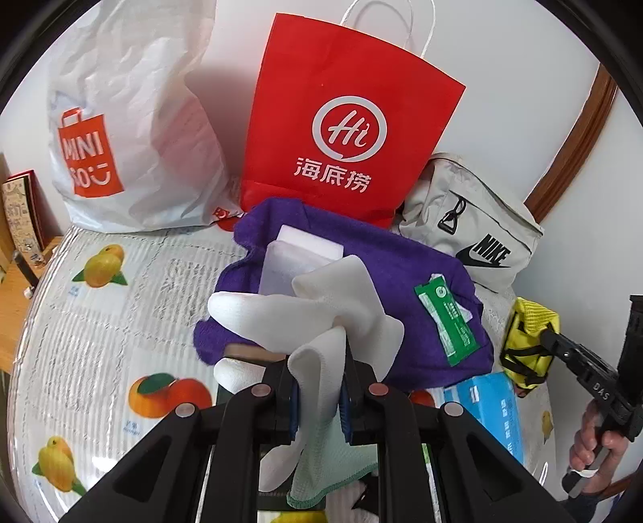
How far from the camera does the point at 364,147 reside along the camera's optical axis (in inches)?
10.19

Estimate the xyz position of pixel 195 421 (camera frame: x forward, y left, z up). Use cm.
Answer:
(6.0, 3.7, -4.3)

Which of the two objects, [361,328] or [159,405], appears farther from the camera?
[159,405]

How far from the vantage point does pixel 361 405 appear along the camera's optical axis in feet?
0.235

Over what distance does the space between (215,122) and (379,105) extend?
0.808 feet

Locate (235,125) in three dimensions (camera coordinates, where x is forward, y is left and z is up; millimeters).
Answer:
(313, 127, 237)

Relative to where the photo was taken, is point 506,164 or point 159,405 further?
point 506,164

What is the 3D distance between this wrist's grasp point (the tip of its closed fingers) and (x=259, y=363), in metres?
0.058

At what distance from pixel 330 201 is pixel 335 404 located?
0.287m

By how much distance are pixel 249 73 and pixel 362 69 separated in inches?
7.01

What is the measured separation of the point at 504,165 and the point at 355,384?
2.036 feet

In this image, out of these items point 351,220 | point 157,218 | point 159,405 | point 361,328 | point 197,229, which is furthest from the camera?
point 351,220

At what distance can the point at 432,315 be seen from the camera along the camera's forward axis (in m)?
0.320

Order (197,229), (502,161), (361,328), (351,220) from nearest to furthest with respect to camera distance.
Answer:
1. (361,328)
2. (197,229)
3. (351,220)
4. (502,161)

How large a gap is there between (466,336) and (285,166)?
0.337 metres

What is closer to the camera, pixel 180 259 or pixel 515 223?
pixel 180 259

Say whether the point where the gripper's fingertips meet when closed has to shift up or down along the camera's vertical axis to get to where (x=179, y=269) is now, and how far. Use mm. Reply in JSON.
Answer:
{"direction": "up", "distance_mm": 46}

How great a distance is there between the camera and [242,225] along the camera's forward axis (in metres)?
0.266

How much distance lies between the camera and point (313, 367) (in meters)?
0.078

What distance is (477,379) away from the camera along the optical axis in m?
0.219

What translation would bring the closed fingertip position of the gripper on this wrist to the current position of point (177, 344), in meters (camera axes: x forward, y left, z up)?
(0.076, 0.135, -0.028)

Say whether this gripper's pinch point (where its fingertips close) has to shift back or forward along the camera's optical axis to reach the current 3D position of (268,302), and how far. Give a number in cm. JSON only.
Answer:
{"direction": "back", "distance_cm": 2.9}

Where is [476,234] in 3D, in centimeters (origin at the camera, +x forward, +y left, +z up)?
(34.9, -26.9, 7.6)

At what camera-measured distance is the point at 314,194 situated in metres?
0.317

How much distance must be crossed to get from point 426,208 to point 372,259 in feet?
0.440

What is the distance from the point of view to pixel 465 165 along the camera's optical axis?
0.314m

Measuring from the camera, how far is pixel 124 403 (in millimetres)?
152
